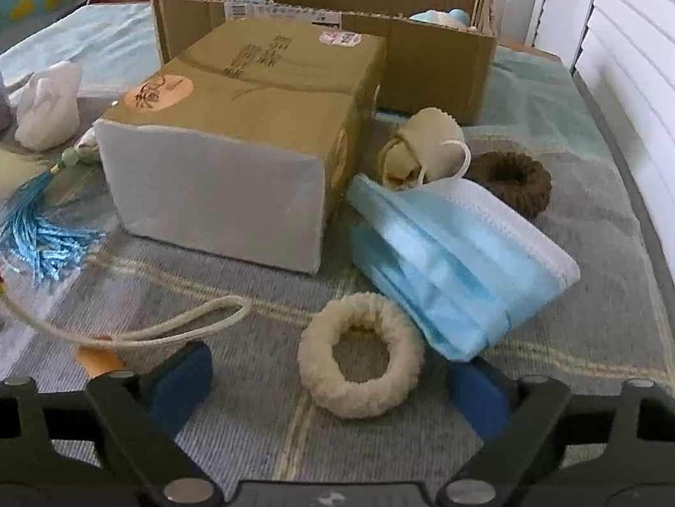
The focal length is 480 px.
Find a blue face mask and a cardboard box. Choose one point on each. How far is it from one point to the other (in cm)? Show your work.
Blue face mask: pixel (445, 249), depth ≈ 15.2 cm
Cardboard box: pixel (231, 153), depth ≈ 16.1 cm
Gap in the image plane ≈ 7.9 cm
Depth gap = 16.1 - 15.2 = 0.9 cm
Total distance = √(gap in the image plane² + depth gap²) = √(7.9² + 0.9²) = 8.0 cm
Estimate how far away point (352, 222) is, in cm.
21.5
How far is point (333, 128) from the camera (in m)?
0.167
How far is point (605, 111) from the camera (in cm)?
34.9
